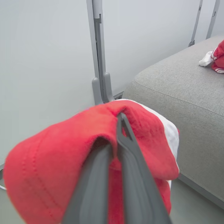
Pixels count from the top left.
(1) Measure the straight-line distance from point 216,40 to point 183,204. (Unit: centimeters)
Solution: 77.1
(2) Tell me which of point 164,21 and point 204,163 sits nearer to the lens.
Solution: point 204,163
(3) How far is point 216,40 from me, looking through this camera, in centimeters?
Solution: 72.4
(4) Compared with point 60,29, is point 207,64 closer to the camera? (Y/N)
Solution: Y
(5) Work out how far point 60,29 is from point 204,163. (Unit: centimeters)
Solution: 60.6
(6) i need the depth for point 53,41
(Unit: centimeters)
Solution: 52.5
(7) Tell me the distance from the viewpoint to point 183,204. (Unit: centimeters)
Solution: 49.2
